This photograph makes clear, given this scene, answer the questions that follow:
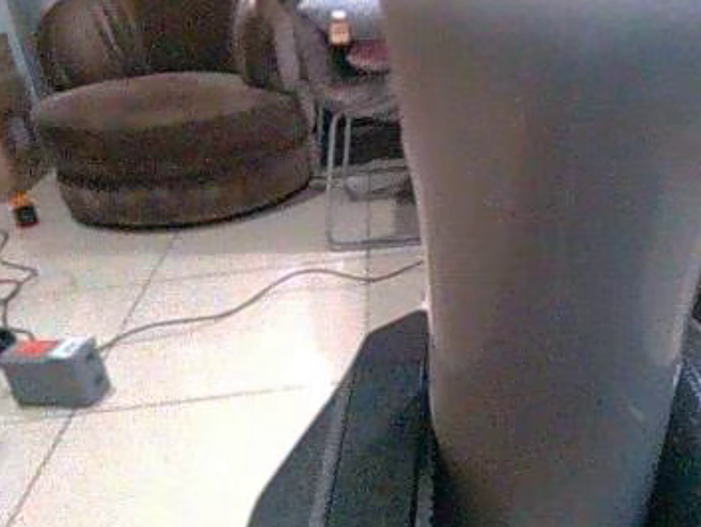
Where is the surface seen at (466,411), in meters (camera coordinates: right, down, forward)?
(0.010, 0.012, 0.065)

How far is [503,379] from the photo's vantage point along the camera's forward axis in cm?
6.0

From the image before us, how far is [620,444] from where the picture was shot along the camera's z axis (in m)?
0.061

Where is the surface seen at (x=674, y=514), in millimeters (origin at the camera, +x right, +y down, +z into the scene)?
(25, 19, 59)

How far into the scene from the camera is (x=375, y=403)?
0.070 metres

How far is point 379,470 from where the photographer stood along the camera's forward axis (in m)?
0.063

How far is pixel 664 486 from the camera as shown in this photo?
0.208 feet

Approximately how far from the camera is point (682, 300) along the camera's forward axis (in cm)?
5.8

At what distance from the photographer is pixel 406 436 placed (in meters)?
0.066

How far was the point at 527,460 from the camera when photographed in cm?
6.2

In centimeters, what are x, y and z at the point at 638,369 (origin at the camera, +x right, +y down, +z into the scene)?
(2.2, 0.8, 5.8)

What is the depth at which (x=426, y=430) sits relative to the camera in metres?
0.067
